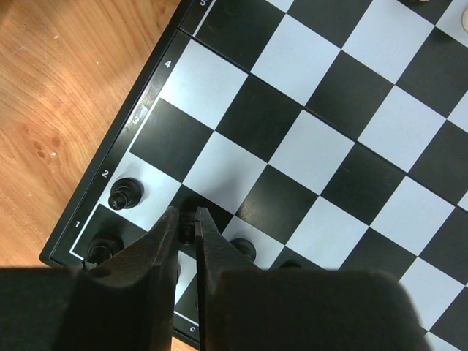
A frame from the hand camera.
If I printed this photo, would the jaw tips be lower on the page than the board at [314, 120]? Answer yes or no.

yes

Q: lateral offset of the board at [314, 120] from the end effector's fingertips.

right: 6.2 cm

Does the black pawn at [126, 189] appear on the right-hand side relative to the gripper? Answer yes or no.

no

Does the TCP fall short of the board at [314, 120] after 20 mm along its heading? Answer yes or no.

yes

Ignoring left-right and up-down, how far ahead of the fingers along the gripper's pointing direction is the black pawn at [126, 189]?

1.4 cm

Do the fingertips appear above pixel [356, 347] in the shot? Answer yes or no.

yes

